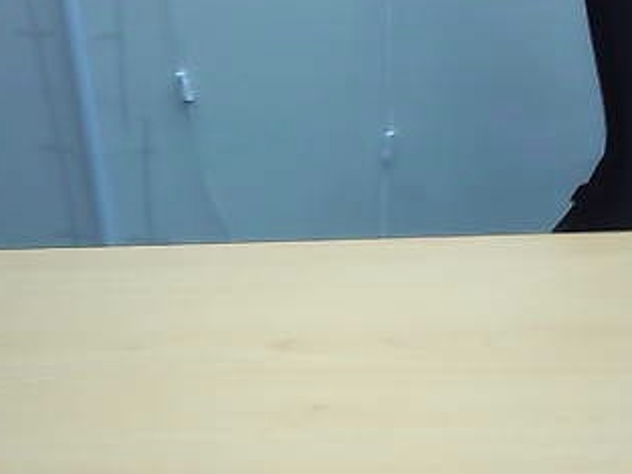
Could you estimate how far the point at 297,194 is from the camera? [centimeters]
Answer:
Approx. 191 centimeters
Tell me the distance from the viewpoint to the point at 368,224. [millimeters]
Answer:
Approx. 1915 millimeters
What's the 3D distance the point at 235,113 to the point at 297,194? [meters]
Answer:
Approx. 0.20 meters
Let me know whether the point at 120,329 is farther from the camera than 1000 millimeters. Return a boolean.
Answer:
False
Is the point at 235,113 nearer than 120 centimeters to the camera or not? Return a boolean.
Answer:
False
